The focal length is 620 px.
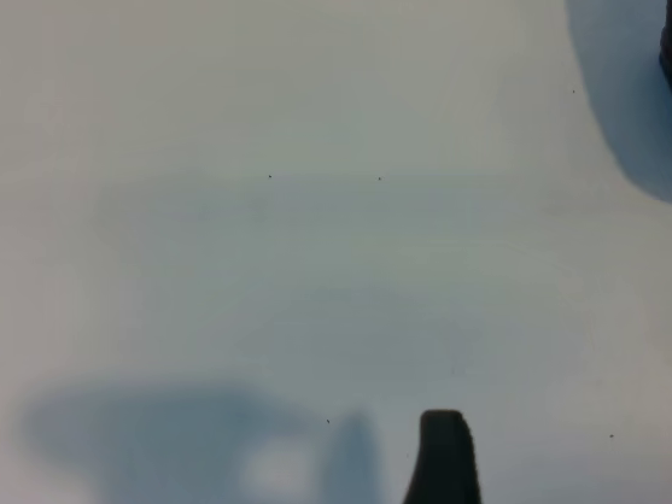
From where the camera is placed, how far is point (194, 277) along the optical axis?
0.999 ft

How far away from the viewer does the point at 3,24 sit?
38.6 cm

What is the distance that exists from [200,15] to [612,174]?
0.862ft

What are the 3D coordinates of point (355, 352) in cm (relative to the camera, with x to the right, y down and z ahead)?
(0.9, 4.6, 28.6)

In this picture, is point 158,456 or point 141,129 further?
point 141,129

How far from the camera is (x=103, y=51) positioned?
0.38 m

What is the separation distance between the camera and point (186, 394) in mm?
277

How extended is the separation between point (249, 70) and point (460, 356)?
0.21 metres

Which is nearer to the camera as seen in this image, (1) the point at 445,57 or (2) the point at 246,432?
(2) the point at 246,432

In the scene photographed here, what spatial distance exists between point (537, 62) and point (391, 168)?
121 millimetres

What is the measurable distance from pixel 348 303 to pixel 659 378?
0.476ft

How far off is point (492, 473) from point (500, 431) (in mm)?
18

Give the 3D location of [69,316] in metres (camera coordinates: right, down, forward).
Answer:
(-0.123, 0.030, 0.295)

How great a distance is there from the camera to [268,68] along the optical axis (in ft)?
1.21

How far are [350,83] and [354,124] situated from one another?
0.03 metres

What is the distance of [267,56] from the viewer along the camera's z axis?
0.37 m

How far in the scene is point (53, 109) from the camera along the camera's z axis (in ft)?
1.16

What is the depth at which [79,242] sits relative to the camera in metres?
0.31

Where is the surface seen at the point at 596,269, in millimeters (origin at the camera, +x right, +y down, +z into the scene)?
(129, 9, 306)

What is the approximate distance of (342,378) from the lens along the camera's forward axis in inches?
11.04
